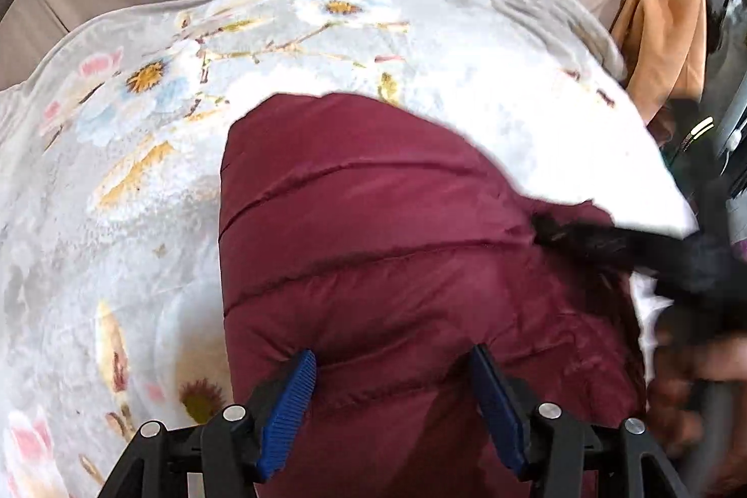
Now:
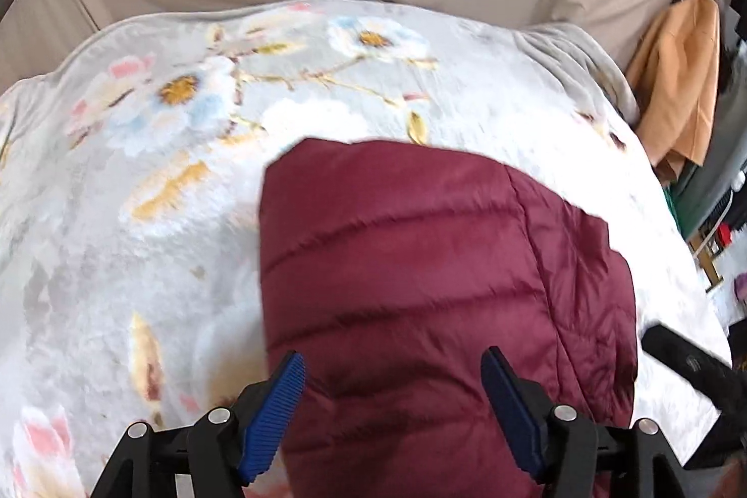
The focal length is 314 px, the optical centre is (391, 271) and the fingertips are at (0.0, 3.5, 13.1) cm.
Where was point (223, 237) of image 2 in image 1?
[185, 212]
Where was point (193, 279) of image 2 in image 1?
[155, 259]
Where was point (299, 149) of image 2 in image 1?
[266, 105]
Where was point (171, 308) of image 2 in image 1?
[135, 291]
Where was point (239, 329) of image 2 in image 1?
[201, 305]
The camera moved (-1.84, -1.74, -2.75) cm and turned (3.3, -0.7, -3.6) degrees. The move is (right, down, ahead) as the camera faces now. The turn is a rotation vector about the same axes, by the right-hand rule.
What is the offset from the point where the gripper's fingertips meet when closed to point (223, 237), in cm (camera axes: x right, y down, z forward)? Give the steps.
Match in image 1: (185, 212)
Lens distortion: too large to triangulate
Depth by eye ≈ 25.8 cm
Right of the camera ≈ -15.5 cm
Down from the camera ≈ -3.1 cm
From the fingertips = (right, down, depth) - fingertips = (-15.5, -3.1, 25.8) - (0.0, 3.5, 13.1) = (-15.5, -6.6, 12.7) cm
Would closing now pinch that exact spot? no
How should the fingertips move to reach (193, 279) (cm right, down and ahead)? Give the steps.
Match in image 1: (155, 259)
Lens distortion: too large to triangulate
Depth by eye ≈ 23.6 cm
Right of the camera ≈ -17.4 cm
Down from the camera ≈ 0.7 cm
From the fingertips = (right, down, depth) - fingertips = (-17.4, 0.7, 23.6) - (0.0, 3.5, 13.1) = (-17.4, -2.8, 10.5) cm
Would closing now pinch that exact spot? no
